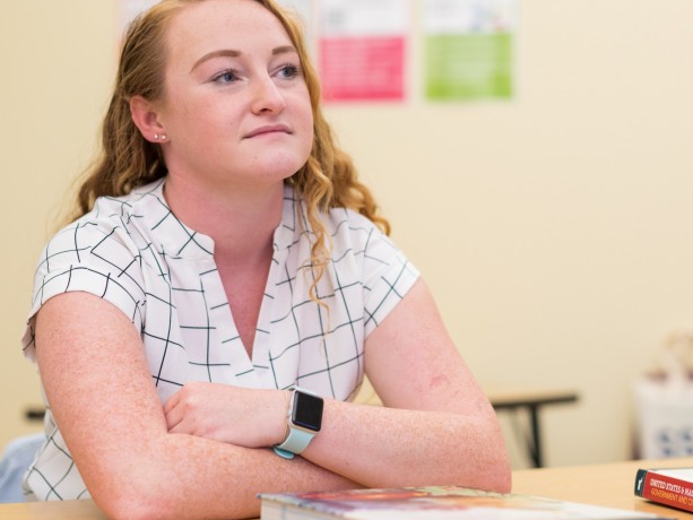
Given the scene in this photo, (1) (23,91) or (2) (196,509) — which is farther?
(1) (23,91)

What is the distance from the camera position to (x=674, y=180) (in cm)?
355

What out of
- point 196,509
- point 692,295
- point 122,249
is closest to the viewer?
point 196,509

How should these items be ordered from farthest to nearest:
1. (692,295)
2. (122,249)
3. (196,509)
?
(692,295) > (122,249) > (196,509)

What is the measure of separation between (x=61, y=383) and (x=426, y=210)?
8.19 ft

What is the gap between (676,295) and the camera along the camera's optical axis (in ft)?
11.7

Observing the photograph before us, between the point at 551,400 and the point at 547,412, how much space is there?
1.98 feet

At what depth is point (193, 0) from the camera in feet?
5.18

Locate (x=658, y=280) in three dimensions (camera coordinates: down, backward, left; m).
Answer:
(0.07, -3.56, -1.01)

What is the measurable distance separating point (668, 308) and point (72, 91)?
2.13 m

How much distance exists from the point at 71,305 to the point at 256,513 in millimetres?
354

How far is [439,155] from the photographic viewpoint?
12.0 ft

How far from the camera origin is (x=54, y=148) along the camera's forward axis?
387 centimetres

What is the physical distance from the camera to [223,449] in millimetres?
1197

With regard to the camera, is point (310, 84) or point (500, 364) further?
point (500, 364)

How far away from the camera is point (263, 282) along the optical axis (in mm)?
1583

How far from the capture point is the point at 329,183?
1604mm

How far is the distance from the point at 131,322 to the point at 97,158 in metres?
0.44

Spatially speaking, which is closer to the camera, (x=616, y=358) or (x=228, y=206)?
(x=228, y=206)

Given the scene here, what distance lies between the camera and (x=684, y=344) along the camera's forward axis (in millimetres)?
3547

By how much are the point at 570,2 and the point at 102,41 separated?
1576 millimetres

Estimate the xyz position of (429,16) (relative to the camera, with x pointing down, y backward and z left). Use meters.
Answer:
(-0.80, -3.65, -0.27)

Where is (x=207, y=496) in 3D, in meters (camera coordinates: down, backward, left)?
(0.24, -1.14, 0.14)
